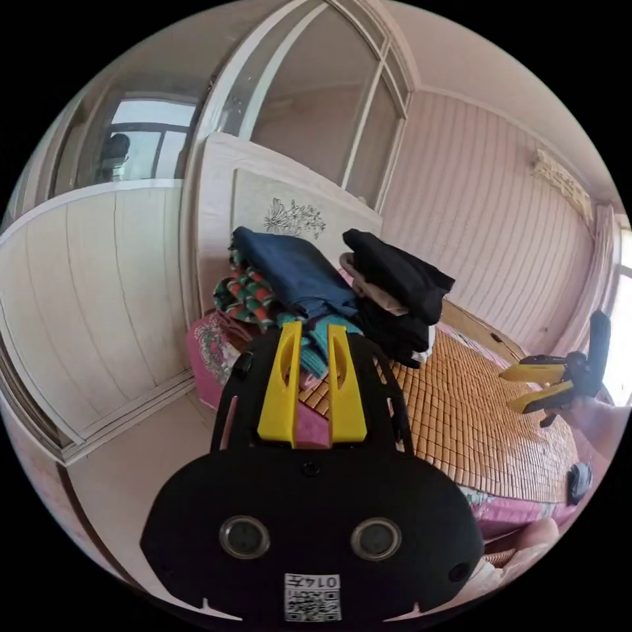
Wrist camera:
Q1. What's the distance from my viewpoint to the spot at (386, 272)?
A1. 0.437 metres.

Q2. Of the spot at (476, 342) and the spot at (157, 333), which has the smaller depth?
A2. The spot at (157, 333).

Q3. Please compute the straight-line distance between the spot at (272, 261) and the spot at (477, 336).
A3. 1.841 metres.

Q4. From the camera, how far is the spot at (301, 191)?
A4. 0.798 metres.

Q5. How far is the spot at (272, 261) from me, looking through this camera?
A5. 0.385 metres.

